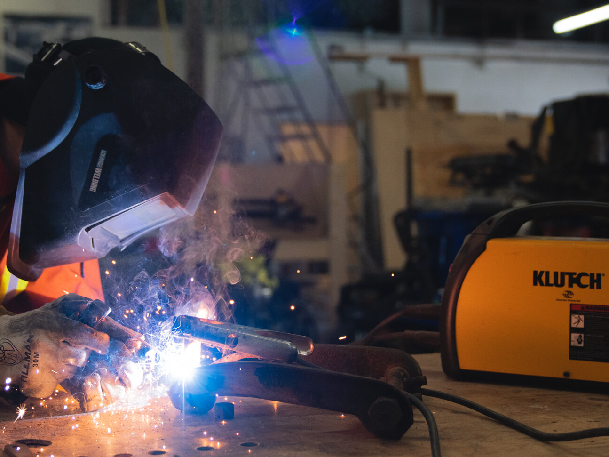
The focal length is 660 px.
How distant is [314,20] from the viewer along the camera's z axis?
10.3 meters

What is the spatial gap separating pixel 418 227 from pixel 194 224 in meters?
3.50

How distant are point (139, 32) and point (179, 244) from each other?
7731mm

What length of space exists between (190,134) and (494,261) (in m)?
0.63

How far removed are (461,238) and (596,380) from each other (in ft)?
12.3

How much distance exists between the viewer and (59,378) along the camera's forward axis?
1067mm

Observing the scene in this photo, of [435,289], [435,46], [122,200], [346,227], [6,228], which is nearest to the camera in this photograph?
[122,200]

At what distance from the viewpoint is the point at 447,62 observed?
1111cm

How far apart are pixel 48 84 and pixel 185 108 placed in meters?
0.24

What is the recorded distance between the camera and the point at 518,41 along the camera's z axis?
11.5 m

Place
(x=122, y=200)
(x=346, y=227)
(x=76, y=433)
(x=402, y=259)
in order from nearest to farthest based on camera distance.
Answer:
(x=76, y=433) < (x=122, y=200) < (x=346, y=227) < (x=402, y=259)

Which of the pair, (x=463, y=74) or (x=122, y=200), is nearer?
(x=122, y=200)

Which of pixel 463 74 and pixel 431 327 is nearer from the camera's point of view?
pixel 431 327

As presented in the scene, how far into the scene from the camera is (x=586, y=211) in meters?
1.25

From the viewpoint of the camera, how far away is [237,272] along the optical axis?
5.98 ft

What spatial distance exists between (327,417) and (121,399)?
37cm

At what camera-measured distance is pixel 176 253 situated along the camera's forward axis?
1.70 metres

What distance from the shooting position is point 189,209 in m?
1.24

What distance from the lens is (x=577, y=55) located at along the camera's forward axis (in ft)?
39.3

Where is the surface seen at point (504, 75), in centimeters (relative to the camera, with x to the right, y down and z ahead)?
(344, -263, 1151)

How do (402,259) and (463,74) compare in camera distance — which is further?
(463,74)

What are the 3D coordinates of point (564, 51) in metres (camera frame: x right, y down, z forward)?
(4.57, -3.12, 11.84)

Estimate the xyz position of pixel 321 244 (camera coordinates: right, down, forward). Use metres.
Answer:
(0.14, 0.13, 5.50)
